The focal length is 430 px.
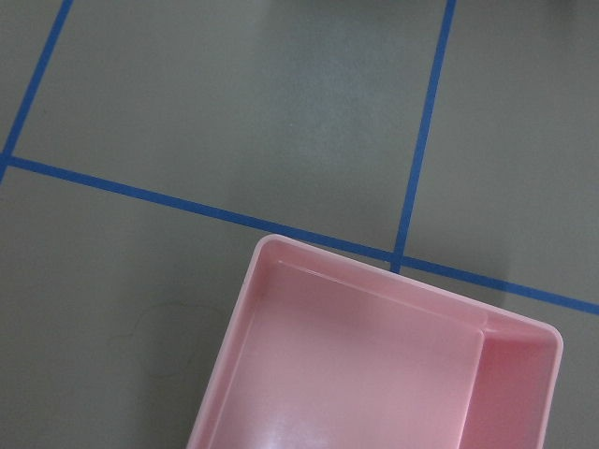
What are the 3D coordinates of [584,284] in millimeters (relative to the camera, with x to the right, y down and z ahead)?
(291, 63, 443)

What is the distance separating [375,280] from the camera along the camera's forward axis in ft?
1.191

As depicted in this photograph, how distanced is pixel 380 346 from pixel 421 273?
83mm

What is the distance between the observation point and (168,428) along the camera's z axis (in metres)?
0.397

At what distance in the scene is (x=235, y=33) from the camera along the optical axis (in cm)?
47.0

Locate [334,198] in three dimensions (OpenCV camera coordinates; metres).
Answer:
(0.035, -0.025, 0.443)

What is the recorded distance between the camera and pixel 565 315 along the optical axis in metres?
0.436

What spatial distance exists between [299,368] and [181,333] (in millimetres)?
117

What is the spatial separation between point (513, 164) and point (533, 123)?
5.3 cm

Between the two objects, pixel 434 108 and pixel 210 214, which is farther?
pixel 434 108

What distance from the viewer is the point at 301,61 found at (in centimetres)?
46.8

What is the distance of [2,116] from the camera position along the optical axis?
1.444 feet

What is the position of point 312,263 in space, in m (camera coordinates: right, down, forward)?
(0.010, 0.036, 0.384)

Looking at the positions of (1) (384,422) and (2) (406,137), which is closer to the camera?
(1) (384,422)

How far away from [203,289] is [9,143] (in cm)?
24.7

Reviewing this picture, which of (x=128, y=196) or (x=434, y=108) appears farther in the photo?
(x=434, y=108)

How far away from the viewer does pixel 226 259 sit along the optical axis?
1.400ft

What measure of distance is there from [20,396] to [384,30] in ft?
1.703

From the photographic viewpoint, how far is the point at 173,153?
0.442m

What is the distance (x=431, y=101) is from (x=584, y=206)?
19.6cm

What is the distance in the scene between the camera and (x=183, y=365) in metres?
0.408
